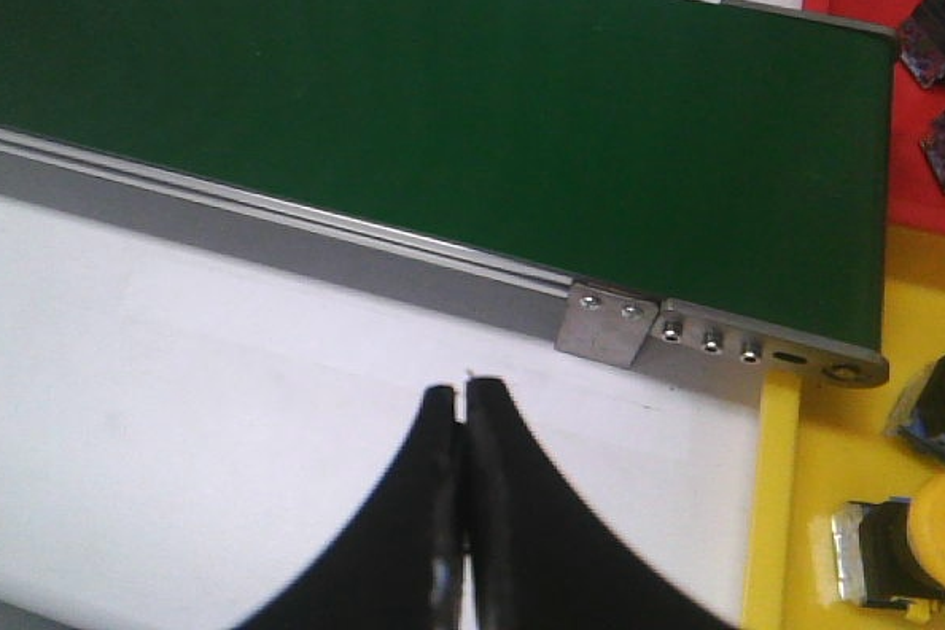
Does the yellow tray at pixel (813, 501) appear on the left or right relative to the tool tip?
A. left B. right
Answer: B.
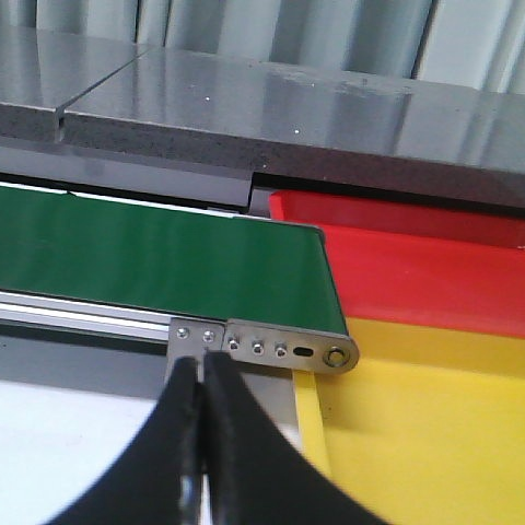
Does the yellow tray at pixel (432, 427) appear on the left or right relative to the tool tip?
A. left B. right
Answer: B.
